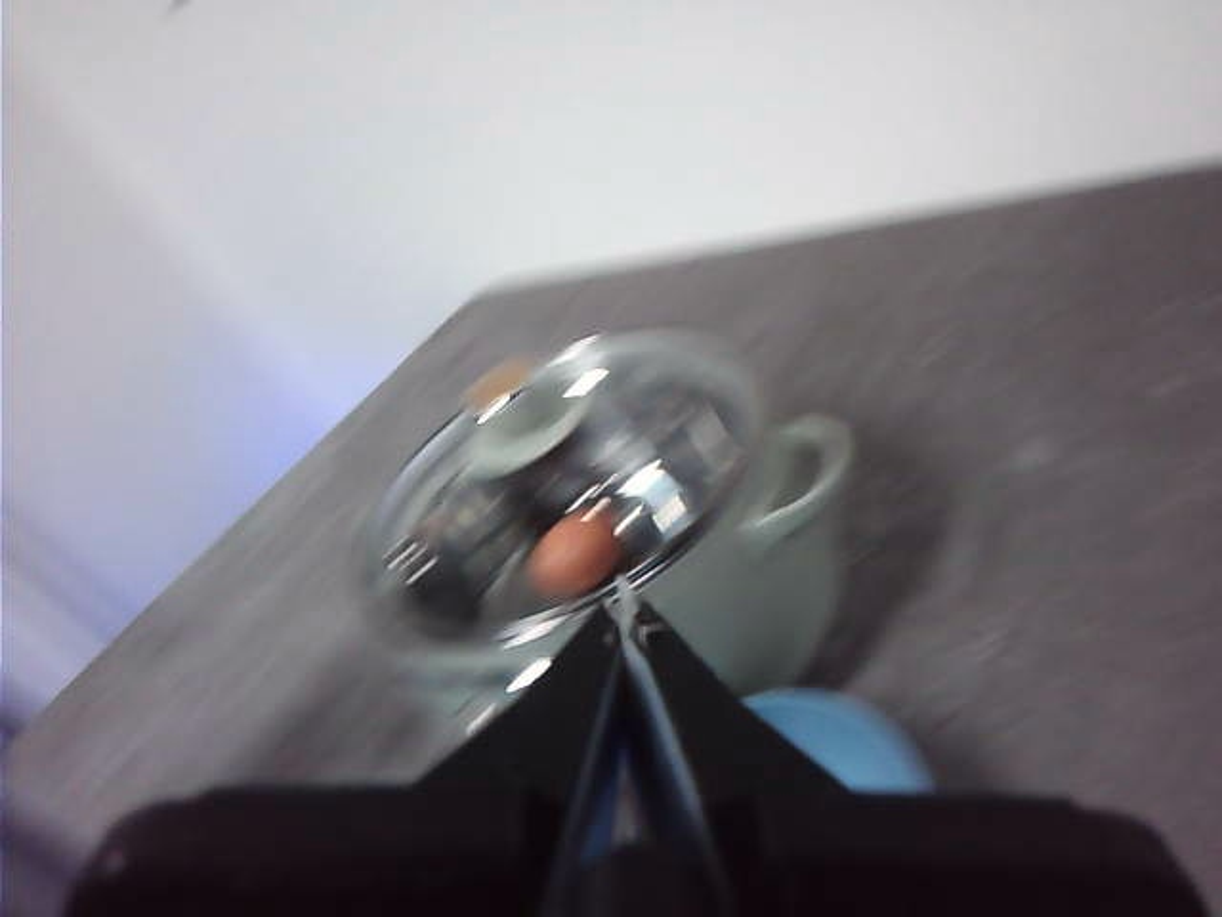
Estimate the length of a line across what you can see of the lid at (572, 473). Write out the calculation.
Actual size ≈ 22.6 cm
Endpoints: (373, 562), (755, 392)
Size in the image = √((755 - 373)² + (562 - 392)²) = 418 px
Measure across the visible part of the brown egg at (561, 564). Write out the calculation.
Actual size ≈ 5.6 cm
Endpoints: (533, 585), (612, 528)
Size in the image = √((612 - 533)² + (585 - 528)²) = 97 px
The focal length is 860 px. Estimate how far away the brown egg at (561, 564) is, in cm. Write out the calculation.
Depth = focal length · actual size / size in the image = 860 · 5.6 / 97 = 49.6 cm
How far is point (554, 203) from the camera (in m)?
0.995
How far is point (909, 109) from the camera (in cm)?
72.9
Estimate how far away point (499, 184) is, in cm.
101.3
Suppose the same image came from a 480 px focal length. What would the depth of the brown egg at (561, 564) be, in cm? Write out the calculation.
Depth = focal length · actual size / size in the image = 480 · 5.6 / 97 = 27.7 cm
